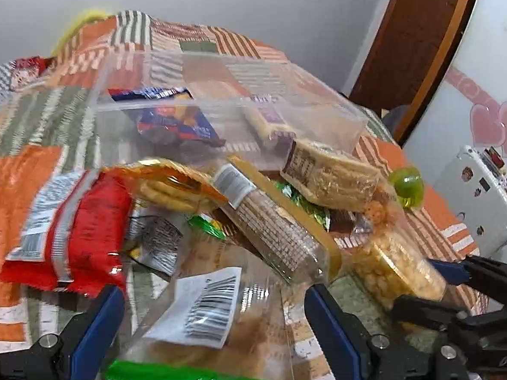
Q1. Let me check the distance from the purple bar at (267, 122) to the blue pack at (172, 120). A rough figure will do. Answer in a sentence.
A1. The distance separating the purple bar and the blue pack at (172, 120) is roughly 0.08 m.

Q2. Tell me which of the purple bar and the long brown biscuit pack at (275, 231) sits nearer to the lens. Answer in a sentence.
A2. Comparing the purple bar with the long brown biscuit pack at (275, 231), the nearer to the camera is the long brown biscuit pack.

Q3. Grasp planning: width of the long brown biscuit pack at (275, 231)? A rough figure will do. Answer in a sentence.
A3. Edge to edge, the long brown biscuit pack at (275, 231) spans 0.04 m.

Q4. Which of the red pack at (86, 236) and the blue pack at (172, 120) is at the greater distance from the camera? Answer in a sentence.
A4. Of the red pack at (86, 236) and the blue pack at (172, 120), the one with the larger depth is the blue pack.

